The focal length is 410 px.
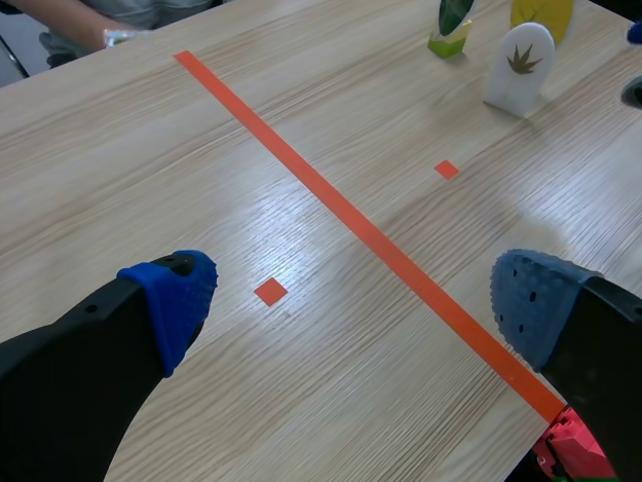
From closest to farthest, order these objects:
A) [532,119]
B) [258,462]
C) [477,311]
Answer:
[258,462]
[477,311]
[532,119]

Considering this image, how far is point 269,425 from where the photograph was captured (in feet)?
0.91

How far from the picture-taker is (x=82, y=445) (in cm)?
7.3

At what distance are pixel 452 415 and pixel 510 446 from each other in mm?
43

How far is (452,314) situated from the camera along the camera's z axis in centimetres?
32.5

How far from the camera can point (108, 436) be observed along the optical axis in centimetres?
8.0

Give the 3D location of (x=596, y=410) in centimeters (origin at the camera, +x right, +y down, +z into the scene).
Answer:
(5.9, 3.6, 8.4)

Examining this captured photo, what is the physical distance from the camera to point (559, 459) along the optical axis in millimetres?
272

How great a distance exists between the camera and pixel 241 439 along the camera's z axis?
10.73 inches

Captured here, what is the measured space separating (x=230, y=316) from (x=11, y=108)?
0.34 m

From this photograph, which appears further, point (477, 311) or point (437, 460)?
point (477, 311)

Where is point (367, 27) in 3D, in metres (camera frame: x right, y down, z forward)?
(0.060, -0.276, 0.524)

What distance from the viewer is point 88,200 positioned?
1.215 ft

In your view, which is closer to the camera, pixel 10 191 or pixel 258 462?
pixel 258 462

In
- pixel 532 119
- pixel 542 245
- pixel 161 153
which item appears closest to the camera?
pixel 542 245

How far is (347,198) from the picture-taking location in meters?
0.38

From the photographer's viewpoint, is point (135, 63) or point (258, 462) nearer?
point (258, 462)

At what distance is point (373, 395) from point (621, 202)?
31.2 centimetres

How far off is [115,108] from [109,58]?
0.292 feet

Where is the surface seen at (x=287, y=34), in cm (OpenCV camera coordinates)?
(-4.2, -25.9, 51.0)

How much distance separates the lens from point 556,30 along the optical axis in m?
0.43

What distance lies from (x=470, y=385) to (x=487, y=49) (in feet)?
1.38

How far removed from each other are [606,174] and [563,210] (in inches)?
2.96
